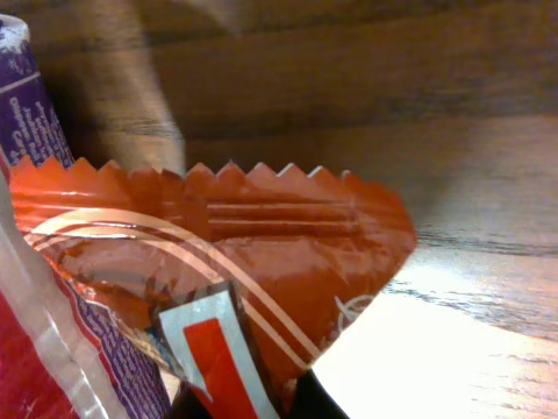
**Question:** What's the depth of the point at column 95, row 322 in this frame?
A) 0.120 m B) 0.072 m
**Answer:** B)

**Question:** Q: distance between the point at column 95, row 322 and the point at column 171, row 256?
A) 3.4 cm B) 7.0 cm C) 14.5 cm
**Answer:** A)

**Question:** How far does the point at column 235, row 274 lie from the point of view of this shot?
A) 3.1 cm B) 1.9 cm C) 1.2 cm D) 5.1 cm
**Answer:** D)

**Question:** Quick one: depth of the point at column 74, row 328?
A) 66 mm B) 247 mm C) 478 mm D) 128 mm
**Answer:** A)

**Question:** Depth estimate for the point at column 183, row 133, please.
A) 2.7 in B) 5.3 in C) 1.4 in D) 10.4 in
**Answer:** A)

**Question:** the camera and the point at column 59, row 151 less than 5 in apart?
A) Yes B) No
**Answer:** A)

